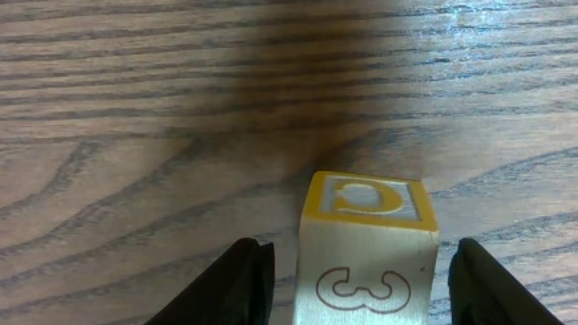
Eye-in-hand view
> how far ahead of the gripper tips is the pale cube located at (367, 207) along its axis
I'd say 7 millimetres.
